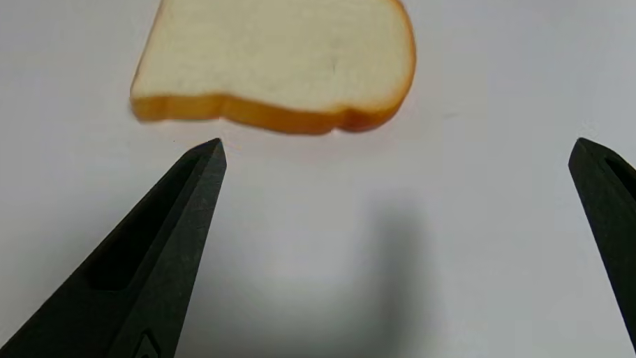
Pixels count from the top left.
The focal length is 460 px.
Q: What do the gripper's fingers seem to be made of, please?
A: Black plastic, by the look of it
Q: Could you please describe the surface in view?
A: A smooth, plain, whitish surface
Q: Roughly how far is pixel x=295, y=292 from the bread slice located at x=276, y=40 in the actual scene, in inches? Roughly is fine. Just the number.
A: 5
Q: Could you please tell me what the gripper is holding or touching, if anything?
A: The gripper does not appear to be holding or touching anything.
